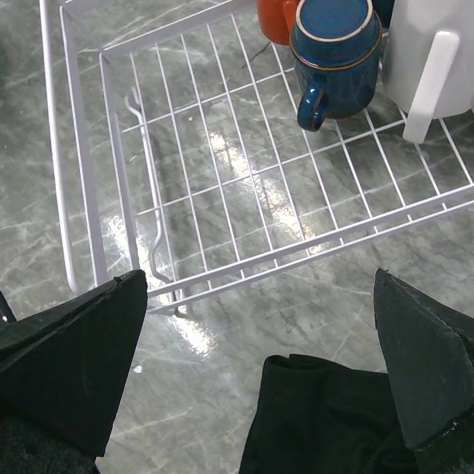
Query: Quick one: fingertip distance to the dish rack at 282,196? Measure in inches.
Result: 8.6
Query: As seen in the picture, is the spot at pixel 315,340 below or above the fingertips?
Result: Below
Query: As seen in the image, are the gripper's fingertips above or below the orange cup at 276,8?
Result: Below
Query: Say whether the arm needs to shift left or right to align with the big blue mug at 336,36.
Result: right
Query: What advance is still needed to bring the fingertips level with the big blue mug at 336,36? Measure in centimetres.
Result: 17.4
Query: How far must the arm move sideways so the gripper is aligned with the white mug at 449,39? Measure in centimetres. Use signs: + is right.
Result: +10.9
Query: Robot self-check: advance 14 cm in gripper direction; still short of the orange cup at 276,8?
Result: Yes
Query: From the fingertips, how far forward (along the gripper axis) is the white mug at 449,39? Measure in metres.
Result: 0.154
